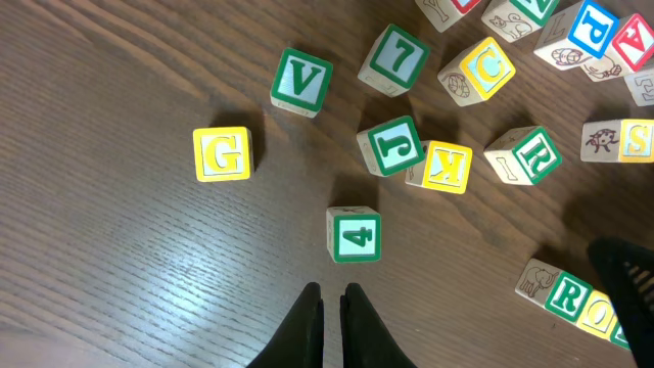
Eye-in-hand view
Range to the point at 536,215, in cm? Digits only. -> 25.7
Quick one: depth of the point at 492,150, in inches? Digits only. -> 9.3
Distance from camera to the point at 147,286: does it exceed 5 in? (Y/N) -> Y.
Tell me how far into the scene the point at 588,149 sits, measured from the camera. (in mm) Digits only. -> 252
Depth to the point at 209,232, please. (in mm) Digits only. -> 222
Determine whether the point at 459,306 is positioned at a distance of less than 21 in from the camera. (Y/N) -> Y.
